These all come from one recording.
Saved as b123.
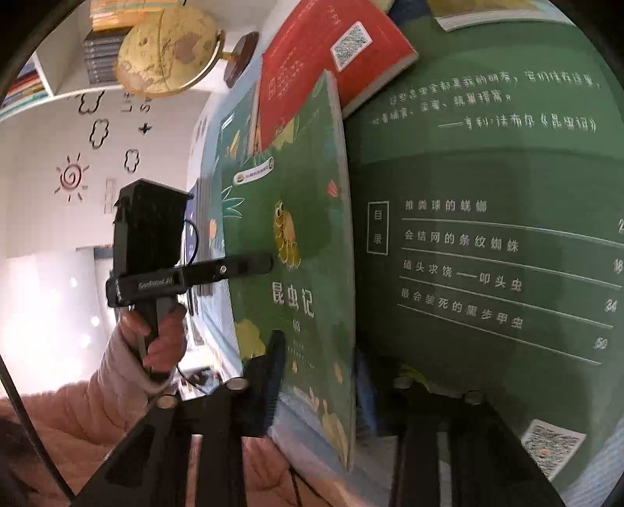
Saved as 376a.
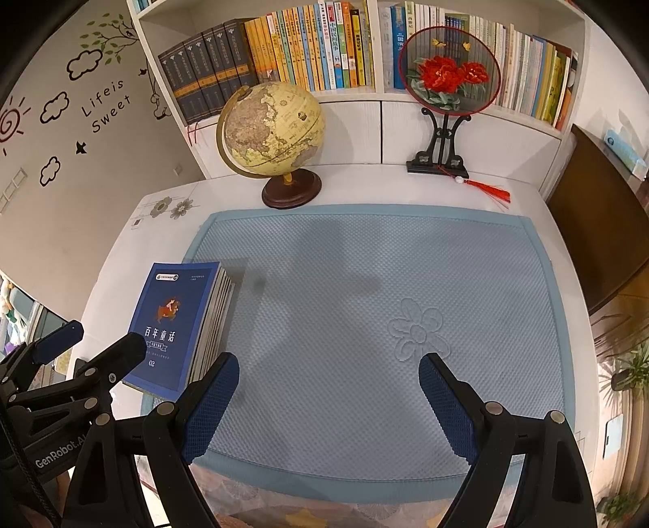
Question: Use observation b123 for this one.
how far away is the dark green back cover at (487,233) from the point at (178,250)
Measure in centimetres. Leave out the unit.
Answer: 29.3

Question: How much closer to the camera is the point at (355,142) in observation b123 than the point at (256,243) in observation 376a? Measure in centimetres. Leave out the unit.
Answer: 36.6

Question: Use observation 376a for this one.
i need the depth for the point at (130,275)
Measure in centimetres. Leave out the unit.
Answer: 49.1

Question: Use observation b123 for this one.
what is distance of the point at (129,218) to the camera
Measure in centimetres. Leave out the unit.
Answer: 19.7

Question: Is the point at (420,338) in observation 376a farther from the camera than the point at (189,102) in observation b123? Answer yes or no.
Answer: no

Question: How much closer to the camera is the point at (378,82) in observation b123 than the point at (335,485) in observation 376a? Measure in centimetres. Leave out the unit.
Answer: 17.1

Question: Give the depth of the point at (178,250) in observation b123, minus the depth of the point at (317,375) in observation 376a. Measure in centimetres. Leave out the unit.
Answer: -10.2

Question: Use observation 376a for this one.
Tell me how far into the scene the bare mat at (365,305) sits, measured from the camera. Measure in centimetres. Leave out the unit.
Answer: 41.1

